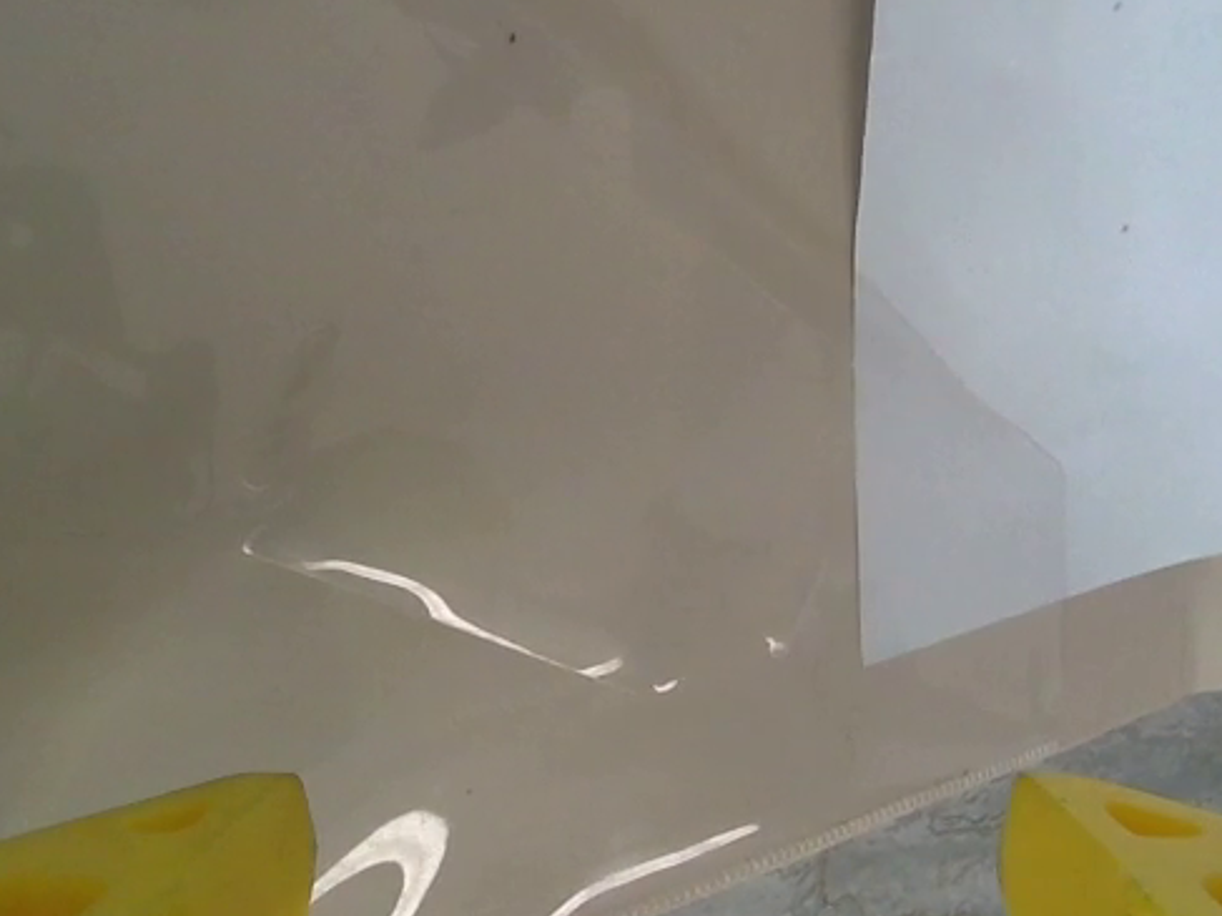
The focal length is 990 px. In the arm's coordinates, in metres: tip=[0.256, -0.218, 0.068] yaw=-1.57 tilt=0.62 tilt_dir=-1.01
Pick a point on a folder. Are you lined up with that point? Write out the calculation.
Folder: pixel (405, 355)
Going straight down, the gripper lands at: (456, 664)
Gap right in the image: about -0.006 m
Gap up in the image: about 0.043 m
Image right, in the arm's axes = (cos(yaw), sin(yaw)) = (cos(-1.57), sin(-1.57)) = (0.001, -1.000)
Image up, in the arm's axes = (-sin(yaw), cos(yaw)) = (1.000, 0.001)
Move = gap right * image right + gap up * image up = -0.006 * (0.001, -1.000) + 0.043 * (1.000, 0.001) = (0.043, 0.006) m
New position = tip + move = (0.256, -0.218) + (0.043, 0.006) = (0.299, -0.212) m
Distance to move = sqrt(0.043^2 + 0.006^2) = 0.043 m
Lined up (within 0.02 m)? 0.043 >= 0.02, so no
